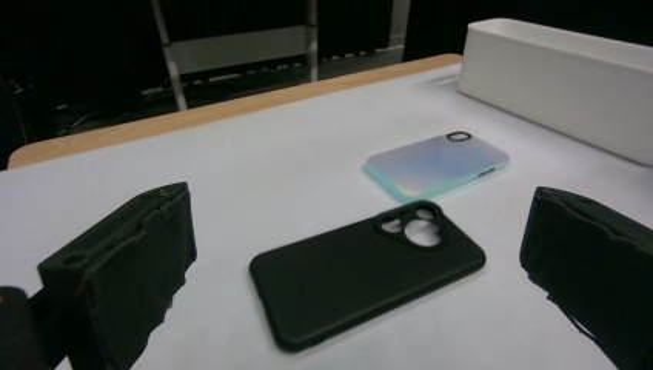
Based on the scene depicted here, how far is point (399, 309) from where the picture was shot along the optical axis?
0.221m

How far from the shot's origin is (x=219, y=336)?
20.4 cm

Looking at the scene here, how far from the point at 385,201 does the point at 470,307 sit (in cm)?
11.7

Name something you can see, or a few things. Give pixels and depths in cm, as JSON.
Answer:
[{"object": "case", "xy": [368, 272], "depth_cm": 23.2}]

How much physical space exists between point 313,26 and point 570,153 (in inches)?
65.58

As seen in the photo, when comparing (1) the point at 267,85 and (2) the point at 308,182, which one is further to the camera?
(1) the point at 267,85

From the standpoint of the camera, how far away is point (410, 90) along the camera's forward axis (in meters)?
0.522

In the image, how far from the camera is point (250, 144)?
386mm

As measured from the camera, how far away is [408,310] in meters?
0.220

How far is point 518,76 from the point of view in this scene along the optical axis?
42.8cm

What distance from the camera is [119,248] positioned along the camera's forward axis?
0.062 m

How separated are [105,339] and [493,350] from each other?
0.212 meters

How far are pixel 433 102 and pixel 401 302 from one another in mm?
347

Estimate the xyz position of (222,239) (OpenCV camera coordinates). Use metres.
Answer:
(-0.083, 0.043, 0.268)

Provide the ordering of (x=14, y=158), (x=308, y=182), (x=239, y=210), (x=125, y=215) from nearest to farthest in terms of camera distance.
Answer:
(x=125, y=215) → (x=239, y=210) → (x=308, y=182) → (x=14, y=158)

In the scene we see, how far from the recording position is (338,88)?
1.874ft

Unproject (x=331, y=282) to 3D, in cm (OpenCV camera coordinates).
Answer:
(0.3, 6.5, 22.5)

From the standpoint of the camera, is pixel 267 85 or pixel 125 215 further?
pixel 267 85
